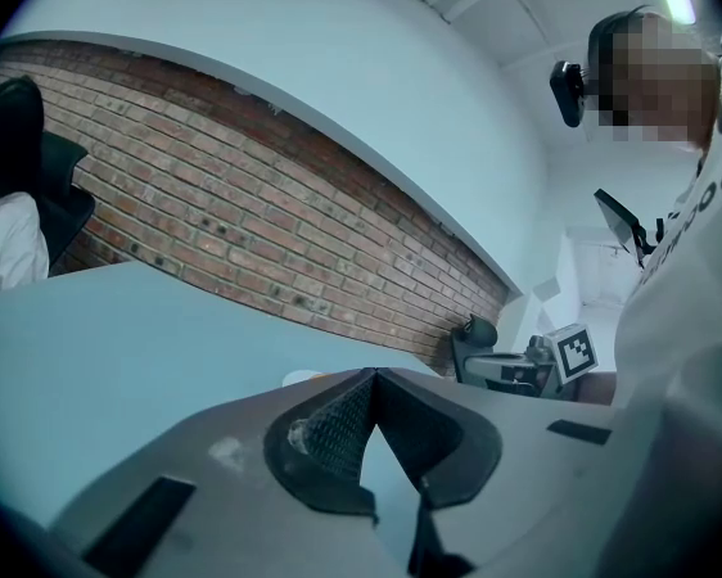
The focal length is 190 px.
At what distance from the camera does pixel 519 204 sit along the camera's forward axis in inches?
41.43

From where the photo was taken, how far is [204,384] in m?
0.246

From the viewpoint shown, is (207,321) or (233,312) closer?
(207,321)

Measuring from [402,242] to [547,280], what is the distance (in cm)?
129.1

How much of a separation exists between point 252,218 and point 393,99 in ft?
2.292

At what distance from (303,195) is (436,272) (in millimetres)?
743

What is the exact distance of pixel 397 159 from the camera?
2.017 ft

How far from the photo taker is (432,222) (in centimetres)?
91.4

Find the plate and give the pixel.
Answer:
(299, 378)

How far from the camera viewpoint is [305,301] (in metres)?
0.725

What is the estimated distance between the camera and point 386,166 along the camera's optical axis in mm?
634

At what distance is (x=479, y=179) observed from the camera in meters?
0.823

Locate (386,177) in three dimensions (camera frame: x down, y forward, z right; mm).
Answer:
(-449, 708, 99)

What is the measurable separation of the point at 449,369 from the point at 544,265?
1.132m

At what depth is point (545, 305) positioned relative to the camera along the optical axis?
4.765ft

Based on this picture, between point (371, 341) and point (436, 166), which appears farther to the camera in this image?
point (371, 341)

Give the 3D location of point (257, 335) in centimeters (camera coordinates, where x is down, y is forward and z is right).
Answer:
(12.7, 48.5, -27.5)

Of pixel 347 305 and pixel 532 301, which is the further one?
pixel 532 301
